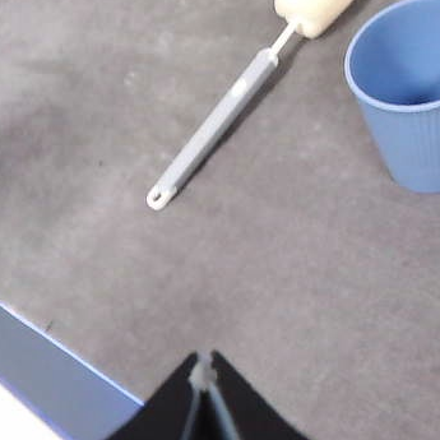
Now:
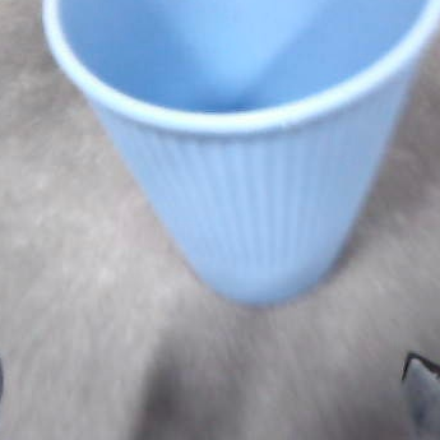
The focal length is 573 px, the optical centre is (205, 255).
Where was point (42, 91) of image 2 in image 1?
[321, 78]
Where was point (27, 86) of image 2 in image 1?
[313, 75]
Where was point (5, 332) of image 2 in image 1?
[294, 195]
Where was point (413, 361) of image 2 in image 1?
on the gripper
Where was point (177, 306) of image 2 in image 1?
[380, 191]
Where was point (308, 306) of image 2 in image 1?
out of view
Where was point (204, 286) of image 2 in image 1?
[395, 182]
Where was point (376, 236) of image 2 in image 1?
out of view
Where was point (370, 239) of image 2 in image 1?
out of view
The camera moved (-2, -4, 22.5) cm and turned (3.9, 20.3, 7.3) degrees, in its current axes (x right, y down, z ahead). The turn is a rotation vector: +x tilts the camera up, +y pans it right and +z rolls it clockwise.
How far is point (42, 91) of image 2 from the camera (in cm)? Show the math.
Match in image 1: (321, 78)
Lens distortion: small
Corrected for the turn = (321, 78) rotated by (-3.9, -20.3, -7.3) degrees = (95, 120)
Shift in x = 95 − 42 = 53 px
Pixels from centre = 95 − 205 = -110 px
Depth = (focal length × move right − pixels from centre × move ahead) ÷ shift = (573 × (-2) − (-110) × 22.5) ÷ 53 = (-1146 − (-2475)) ÷ 53 = 1329 ÷ 53 = 25.1 cm
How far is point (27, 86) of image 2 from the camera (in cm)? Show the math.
Match in image 1: (313, 75)
Lens distortion: small
Corrected for the turn = (313, 75) rotated by (-3.9, -20.3, -7.3) degrees = (87, 118)
Shift in x = 87 − 27 = 60 px
Pixels from centre = 87 − 205 = -118 px
Depth = (focal length × move right − pixels from centre × move ahead) ÷ shift = (573 × (-2) − (-118) × 22.5) ÷ 60 = (-1146 − (-2655)) ÷ 60 = 1509 ÷ 60 = 25.1 cm
